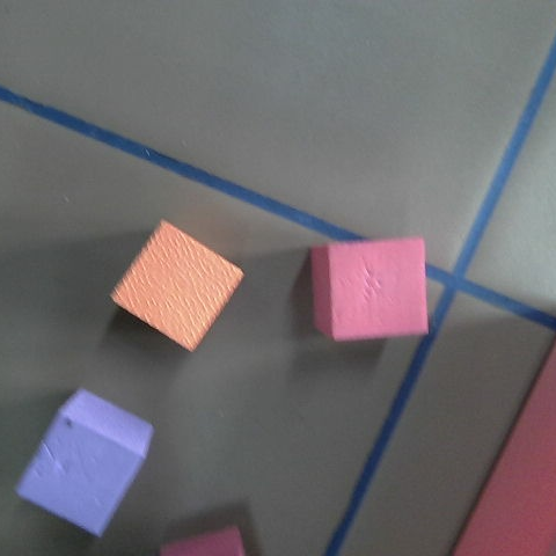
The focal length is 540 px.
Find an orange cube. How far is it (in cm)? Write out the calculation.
Position in the image: (177, 284)
Endpoints: (136, 259), (219, 312)
Apparent size = √((219 − 136)² + (312 − 259)²) = 98 px
True size ≈ 6.1 cm
Distance = focal length × true size / apparent size = 540 × 6.1 / 98 = 33.6 cm
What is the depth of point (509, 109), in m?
0.391
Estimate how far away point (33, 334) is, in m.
0.391
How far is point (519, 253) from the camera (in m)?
0.395
